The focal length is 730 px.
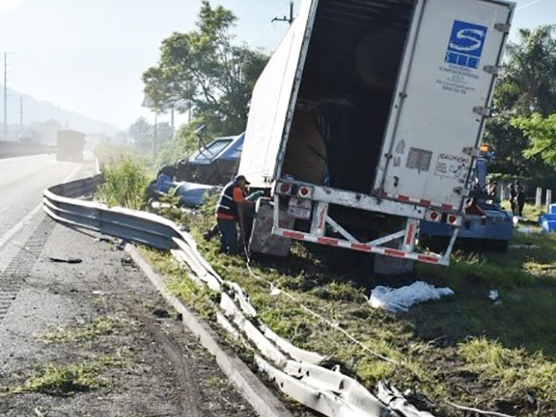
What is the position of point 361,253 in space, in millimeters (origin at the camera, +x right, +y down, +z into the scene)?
(1307, 704, 11402)

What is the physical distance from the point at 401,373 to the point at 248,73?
147 ft

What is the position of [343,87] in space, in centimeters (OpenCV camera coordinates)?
(115, -212, 1282)

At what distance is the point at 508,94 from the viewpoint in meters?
49.0

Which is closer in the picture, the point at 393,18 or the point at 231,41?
the point at 393,18

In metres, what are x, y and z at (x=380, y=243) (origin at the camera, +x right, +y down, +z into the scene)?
(1.37, 0.47, 9.73)

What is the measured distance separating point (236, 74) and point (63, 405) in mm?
46683

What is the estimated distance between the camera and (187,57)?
50612 mm

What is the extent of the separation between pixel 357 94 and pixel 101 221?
5.72 m

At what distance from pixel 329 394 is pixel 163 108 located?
48.6 m

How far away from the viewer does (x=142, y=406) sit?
196 inches

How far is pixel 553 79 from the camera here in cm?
4751

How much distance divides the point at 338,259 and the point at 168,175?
416 inches

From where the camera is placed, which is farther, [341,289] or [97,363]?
[341,289]

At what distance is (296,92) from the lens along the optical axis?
373 inches

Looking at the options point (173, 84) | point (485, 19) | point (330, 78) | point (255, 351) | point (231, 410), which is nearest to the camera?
point (231, 410)

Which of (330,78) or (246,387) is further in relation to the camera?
(330,78)

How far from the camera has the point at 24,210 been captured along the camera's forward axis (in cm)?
1831

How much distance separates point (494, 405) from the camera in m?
5.28

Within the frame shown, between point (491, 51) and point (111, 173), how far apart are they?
11.8 m

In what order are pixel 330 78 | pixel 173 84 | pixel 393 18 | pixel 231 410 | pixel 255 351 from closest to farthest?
1. pixel 231 410
2. pixel 255 351
3. pixel 393 18
4. pixel 330 78
5. pixel 173 84

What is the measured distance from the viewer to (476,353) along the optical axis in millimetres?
6517

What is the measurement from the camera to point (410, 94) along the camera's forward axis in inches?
357
